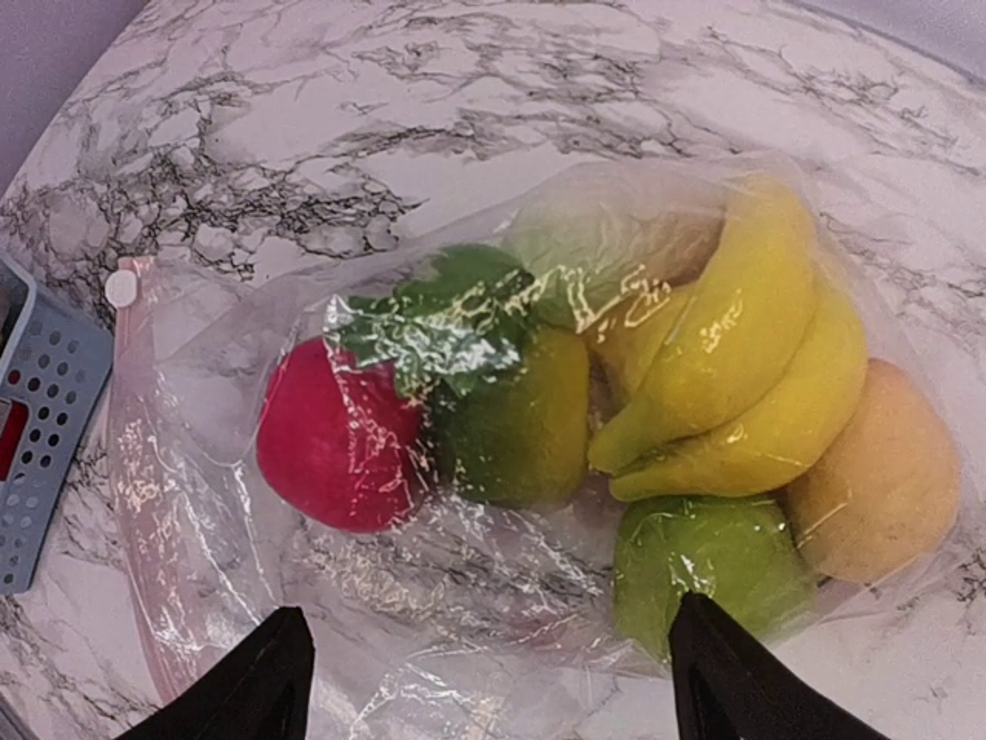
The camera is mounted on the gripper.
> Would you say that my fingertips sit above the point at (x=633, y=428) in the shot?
No.
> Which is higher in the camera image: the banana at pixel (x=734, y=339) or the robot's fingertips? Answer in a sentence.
In the camera image, the banana at pixel (x=734, y=339) appears higher than the robot's fingertips.
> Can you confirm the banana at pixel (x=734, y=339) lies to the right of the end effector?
yes
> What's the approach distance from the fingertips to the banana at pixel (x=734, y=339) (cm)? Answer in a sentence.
The fingertips would draw level with the banana at pixel (x=734, y=339) after a forward move of 5.9 centimeters.
